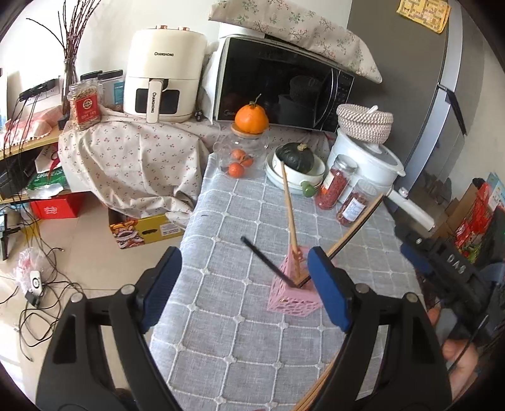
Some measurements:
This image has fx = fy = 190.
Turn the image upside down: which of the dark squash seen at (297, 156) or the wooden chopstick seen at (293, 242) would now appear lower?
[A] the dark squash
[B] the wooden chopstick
A
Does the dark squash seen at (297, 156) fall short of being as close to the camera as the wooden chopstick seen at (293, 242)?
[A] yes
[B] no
A
